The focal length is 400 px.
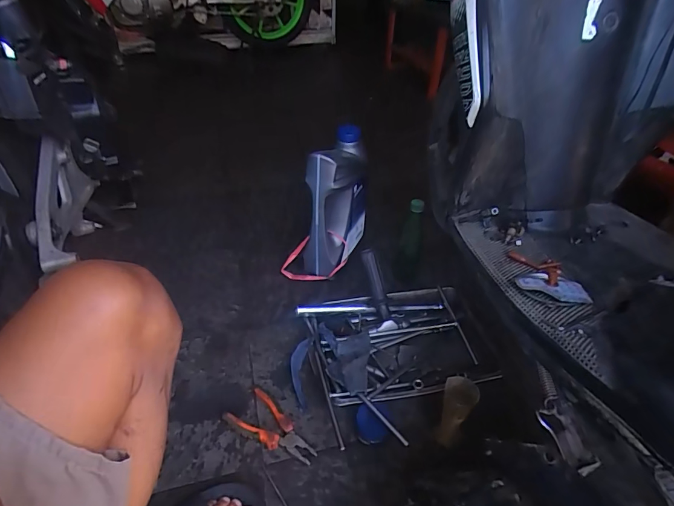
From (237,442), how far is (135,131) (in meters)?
1.080

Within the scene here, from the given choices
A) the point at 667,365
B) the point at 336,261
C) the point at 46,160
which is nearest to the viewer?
the point at 667,365

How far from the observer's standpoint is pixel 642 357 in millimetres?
393

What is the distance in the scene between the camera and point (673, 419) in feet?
1.071

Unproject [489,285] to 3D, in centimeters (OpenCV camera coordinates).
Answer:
(22.6, 4.8, 59.9)

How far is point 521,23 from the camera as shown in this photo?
0.629 meters

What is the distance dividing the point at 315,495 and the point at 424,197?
83.8 centimetres

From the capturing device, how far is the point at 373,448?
663 mm

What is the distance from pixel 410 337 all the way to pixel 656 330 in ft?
1.535

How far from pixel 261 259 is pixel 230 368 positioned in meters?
0.317

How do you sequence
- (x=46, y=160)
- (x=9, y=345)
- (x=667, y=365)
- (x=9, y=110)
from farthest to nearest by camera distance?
1. (x=46, y=160)
2. (x=9, y=110)
3. (x=667, y=365)
4. (x=9, y=345)

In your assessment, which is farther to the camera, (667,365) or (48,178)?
(48,178)

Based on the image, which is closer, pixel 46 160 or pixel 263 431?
pixel 263 431

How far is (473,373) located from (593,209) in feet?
1.257

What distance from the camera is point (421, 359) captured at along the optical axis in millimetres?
789

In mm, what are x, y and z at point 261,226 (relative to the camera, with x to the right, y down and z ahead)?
(-215, -74, 1141)

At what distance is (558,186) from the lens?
2.337ft

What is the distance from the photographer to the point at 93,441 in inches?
13.00

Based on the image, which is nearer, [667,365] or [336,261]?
[667,365]

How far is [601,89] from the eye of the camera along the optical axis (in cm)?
65.6

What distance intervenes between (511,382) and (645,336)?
373 mm

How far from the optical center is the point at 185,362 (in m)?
0.799

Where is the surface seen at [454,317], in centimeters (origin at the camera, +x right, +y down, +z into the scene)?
(25.1, 13.7, 85.7)
